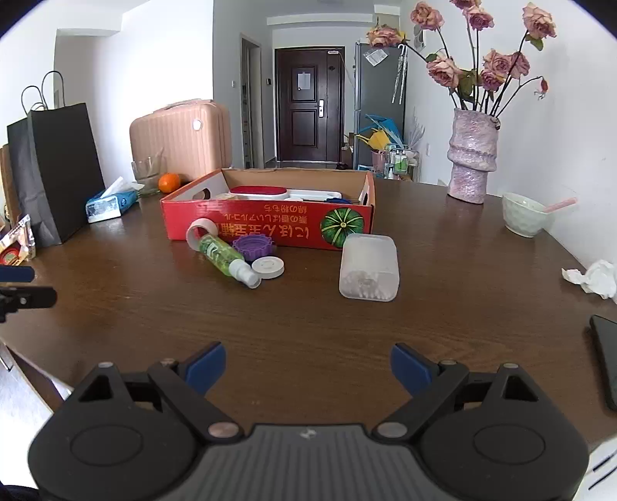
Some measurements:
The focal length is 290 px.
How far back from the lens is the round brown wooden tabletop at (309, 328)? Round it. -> About 27 centimetres.
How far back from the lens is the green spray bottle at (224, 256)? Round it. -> About 34 centimetres.
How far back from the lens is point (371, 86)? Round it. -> About 256 centimetres.
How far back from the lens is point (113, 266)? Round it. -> About 37 centimetres.
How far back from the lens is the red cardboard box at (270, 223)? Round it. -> About 40 centimetres.
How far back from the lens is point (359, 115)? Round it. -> About 278 centimetres.
